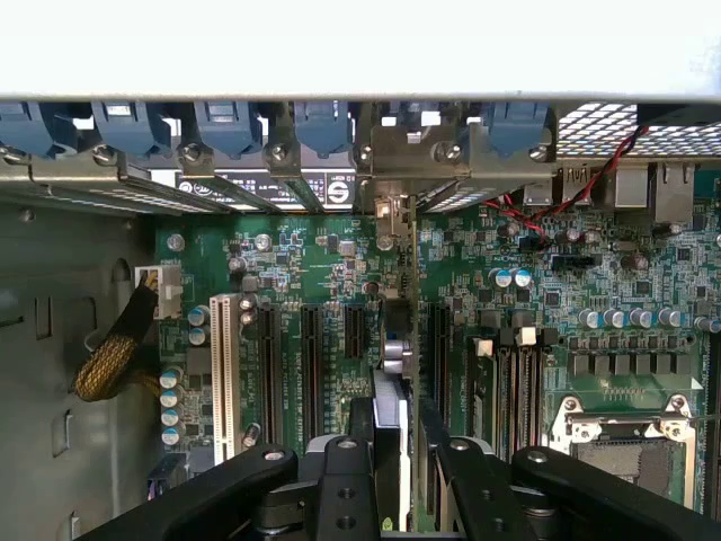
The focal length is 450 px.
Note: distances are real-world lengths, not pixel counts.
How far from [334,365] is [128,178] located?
13.6 centimetres

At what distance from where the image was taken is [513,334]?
7.94 inches

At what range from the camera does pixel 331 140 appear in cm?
9.4

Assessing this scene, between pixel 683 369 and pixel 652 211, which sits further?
pixel 683 369

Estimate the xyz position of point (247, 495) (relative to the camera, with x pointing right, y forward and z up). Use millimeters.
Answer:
(-23, 90, -45)

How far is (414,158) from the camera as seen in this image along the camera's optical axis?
0.347ft

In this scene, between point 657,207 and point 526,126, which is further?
point 657,207

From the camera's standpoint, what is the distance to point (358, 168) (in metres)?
0.105

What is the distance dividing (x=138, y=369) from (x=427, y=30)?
0.636 ft

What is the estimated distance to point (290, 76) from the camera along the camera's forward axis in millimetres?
61

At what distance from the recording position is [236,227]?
8.38 inches

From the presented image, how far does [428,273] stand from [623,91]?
155mm

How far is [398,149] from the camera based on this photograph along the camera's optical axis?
0.105 metres

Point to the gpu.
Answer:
(393, 339)

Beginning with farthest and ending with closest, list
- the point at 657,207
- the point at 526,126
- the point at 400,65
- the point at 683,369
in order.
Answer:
1. the point at 683,369
2. the point at 657,207
3. the point at 526,126
4. the point at 400,65

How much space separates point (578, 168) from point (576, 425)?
0.124 m

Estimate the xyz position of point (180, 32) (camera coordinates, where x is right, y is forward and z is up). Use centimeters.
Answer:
(-2.5, 6.0, 3.3)

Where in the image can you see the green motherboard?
(305, 259)

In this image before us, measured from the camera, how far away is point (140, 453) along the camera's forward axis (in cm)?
20.7
